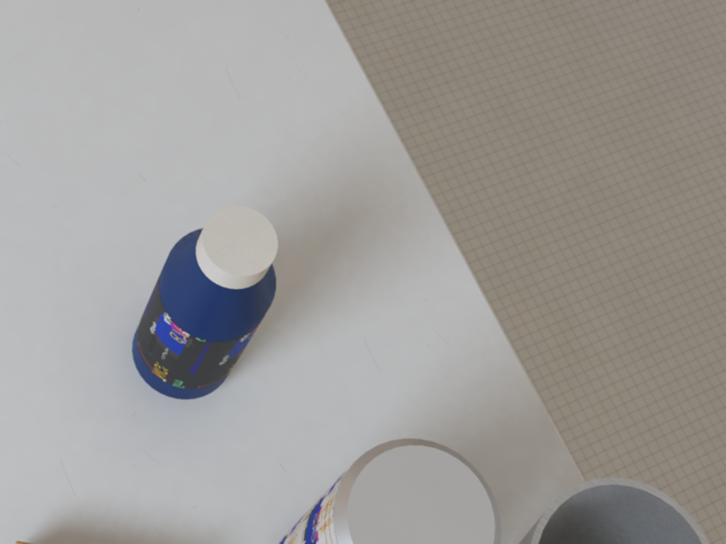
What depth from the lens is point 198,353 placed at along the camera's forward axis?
66.4 cm

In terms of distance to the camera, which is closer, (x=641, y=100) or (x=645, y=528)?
(x=645, y=528)

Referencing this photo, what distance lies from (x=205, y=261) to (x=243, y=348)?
0.075m

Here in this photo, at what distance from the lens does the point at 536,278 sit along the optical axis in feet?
5.677

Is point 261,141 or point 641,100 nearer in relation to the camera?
point 261,141

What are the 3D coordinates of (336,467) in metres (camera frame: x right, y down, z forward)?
(-0.012, 0.089, 0.723)

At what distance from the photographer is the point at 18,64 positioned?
2.490 ft

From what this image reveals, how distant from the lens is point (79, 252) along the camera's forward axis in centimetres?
72.9

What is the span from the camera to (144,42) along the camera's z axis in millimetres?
784

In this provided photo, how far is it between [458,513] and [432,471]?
0.060ft

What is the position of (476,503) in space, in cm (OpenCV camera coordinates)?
(4.3, 8.8, 60.1)

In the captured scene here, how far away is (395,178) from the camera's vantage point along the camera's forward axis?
0.794 meters

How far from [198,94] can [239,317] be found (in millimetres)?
180

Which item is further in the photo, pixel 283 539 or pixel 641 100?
pixel 641 100

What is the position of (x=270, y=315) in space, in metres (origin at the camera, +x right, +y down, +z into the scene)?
(-0.043, 0.020, 0.744)

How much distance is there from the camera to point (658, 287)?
1.771 m

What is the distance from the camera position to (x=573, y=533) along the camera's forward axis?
690mm

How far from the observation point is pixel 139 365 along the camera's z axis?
70.9 centimetres

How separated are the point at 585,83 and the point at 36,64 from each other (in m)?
1.178

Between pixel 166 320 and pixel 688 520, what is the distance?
9.02 inches

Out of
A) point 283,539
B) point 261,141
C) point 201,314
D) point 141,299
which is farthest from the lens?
point 261,141

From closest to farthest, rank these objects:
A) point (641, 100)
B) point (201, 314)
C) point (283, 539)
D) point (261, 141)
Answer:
point (201, 314) → point (283, 539) → point (261, 141) → point (641, 100)

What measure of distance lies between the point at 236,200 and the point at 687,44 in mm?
1270
